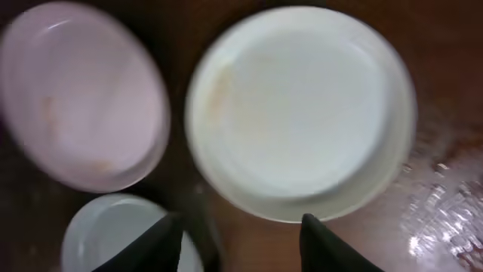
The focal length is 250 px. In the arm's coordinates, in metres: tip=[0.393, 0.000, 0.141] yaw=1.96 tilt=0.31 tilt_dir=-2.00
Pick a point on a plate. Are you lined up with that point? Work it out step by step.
Plate: pixel (298, 113)
Where the gripper would land: (272, 141)
Gap right in the picture ≈ 0.023 m
Gap up in the picture ≈ 0.027 m
Picture right, in the arm's axes = (cos(yaw), sin(yaw)) = (cos(1.96), sin(1.96)) = (-0.379, 0.925)
Picture up, in the arm's axes = (-sin(yaw), cos(yaw)) = (-0.925, -0.379)
Move = gap right · picture right + gap up · picture up = 0.023 · (-0.379, 0.925) + 0.027 · (-0.925, -0.379) = (-0.034, 0.011) m
New position = tip + move = (0.393, 0.000) + (-0.034, 0.011) = (0.359, 0.011) m
Distance to move = √((-0.034)² + 0.011²) = 0.036 m
Lined up (within 0.02 m)? 0.036 ≥ 0.02, so no
